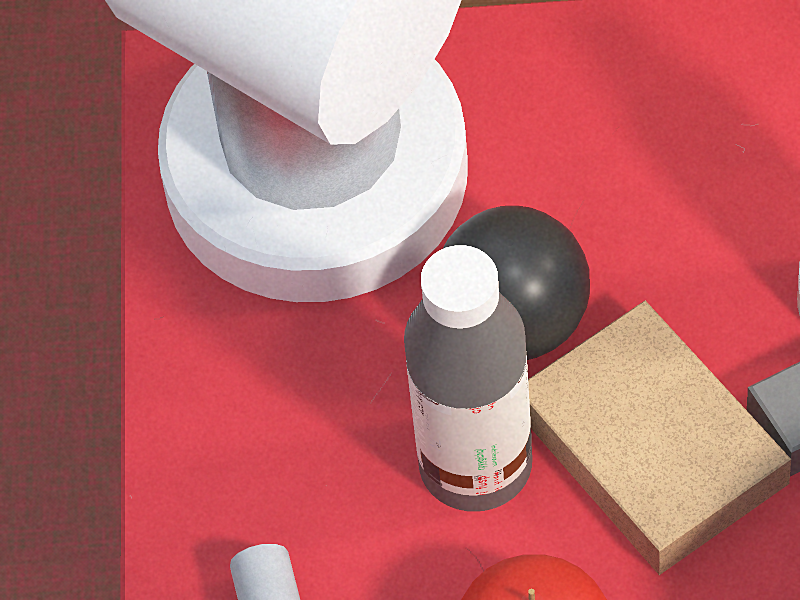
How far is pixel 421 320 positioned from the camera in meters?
1.361

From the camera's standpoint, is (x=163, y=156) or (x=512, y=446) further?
(x=163, y=156)

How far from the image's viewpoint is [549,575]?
4.514 feet

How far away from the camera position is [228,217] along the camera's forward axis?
4.916 ft

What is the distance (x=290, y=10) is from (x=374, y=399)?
207 millimetres

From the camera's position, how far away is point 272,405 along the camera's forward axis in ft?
4.887

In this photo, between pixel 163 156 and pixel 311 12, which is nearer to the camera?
pixel 311 12

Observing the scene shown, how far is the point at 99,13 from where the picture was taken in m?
2.593

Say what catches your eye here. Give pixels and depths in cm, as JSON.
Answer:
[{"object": "box", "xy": [654, 437], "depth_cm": 144.3}]

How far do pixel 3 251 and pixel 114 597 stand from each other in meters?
0.294

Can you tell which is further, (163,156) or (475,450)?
(163,156)

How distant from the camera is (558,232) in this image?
1457mm

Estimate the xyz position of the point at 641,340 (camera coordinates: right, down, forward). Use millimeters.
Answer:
(103, 17, 1468)

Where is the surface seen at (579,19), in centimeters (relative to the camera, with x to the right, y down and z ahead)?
(8.2, -12.9, 158.3)

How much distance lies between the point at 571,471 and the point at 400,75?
184 millimetres

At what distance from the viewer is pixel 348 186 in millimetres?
1491

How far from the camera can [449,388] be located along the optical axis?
1.368 m

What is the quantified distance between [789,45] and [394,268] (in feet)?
0.708
